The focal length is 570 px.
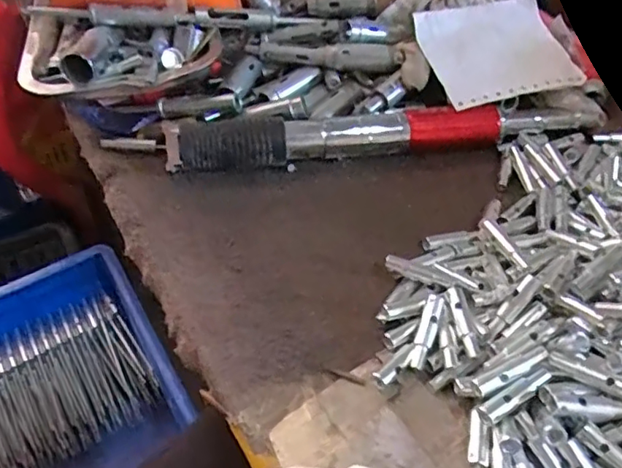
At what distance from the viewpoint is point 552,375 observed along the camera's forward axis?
1.127 feet

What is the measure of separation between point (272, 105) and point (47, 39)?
0.794ft

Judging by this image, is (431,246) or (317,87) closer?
(431,246)

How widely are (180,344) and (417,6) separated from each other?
0.412 metres

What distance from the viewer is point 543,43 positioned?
56.8 cm

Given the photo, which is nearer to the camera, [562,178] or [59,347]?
[562,178]

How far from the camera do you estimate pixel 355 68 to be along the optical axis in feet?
1.829

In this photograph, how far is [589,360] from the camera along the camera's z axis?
0.344m

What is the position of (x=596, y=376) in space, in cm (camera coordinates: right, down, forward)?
(17.0, 8.5, 34.0)

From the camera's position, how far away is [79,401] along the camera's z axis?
63.2 centimetres

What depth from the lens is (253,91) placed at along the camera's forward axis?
561 millimetres

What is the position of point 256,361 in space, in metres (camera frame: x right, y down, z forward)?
(-0.037, 0.087, 0.389)

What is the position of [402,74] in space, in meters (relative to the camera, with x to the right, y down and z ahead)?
(0.087, -0.151, 0.540)

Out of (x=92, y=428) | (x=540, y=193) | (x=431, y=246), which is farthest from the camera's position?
(x=92, y=428)

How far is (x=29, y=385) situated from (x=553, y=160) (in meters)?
0.590

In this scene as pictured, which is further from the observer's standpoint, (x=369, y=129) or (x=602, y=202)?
(x=369, y=129)

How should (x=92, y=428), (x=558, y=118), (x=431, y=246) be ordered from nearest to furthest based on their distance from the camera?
(x=431, y=246) → (x=558, y=118) → (x=92, y=428)

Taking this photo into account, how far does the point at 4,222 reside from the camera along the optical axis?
0.842 m

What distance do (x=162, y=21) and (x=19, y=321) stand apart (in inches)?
14.28

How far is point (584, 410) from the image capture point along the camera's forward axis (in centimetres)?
33.6

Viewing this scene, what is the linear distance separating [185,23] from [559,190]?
1.211 ft

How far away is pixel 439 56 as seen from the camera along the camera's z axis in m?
0.549

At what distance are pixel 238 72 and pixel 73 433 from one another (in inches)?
16.66
